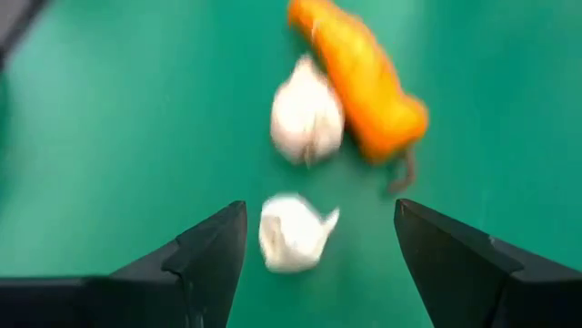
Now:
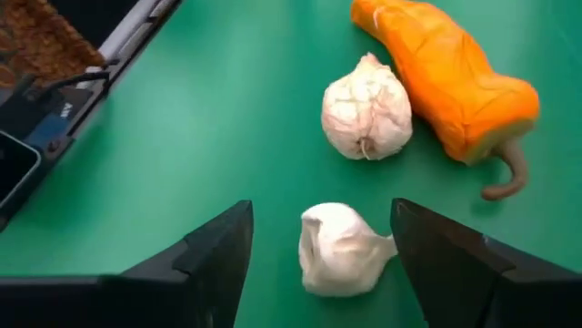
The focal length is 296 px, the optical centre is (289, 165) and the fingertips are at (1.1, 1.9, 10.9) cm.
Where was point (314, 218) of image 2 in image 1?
[276, 215]
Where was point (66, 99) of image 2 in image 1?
out of view
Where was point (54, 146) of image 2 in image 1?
out of view
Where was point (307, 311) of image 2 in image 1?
[266, 284]
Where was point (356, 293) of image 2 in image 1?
[306, 269]
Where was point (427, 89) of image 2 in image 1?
[357, 106]
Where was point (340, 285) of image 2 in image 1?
[297, 268]
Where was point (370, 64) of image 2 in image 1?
[311, 71]
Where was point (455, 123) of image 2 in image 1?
[375, 137]
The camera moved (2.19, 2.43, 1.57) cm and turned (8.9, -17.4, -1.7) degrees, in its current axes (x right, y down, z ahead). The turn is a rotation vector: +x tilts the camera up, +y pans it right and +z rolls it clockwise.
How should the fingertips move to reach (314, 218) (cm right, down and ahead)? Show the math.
Match in image 1: (276, 215)
Lens distortion: small
Without the rotation = (276, 215) rotated by (-8.9, 17.4, 1.7) degrees = (367, 268)
Parallax in x = 367 - 314 = 53 px
Pixels from centre = 367 - 289 = 78 px
Depth = (focal length × move right - pixels from centre × move ahead) / parallax = (296 × 2.19 - 78 × 1.57) / 53 = (648.24 - 122.46) / 53 = 525.78 / 53 = 9.9 cm
Right of the camera = (x - centre x) × depth / focal length = (314 - 289) × 9.9 / 296 = 0.8 cm
Down from the camera = (y - centre y) × depth / focal length = (218 - 165) × 9.9 / 296 = 1.8 cm
From the fingertips = (right, down, depth) - fingertips = (0.8, 1.8, 9.9) - (1.1, 1.9, 10.9) = (-0.3, -0.1, -1.0) cm
Is that point where the fingertips would close? yes
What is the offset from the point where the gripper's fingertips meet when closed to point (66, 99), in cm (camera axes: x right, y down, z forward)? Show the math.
Match in image 1: out of view, so can't triangulate
Depth by eye ≈ 21.7 cm
Right of the camera ≈ -16.6 cm
Down from the camera ≈ -4.9 cm
From the fingertips = (right, down, depth) - fingertips = (-16.6, -4.9, 21.7) - (1.1, 1.9, 10.9) = (-17.7, -6.8, 10.8) cm
Is that point where the fingertips would close? no
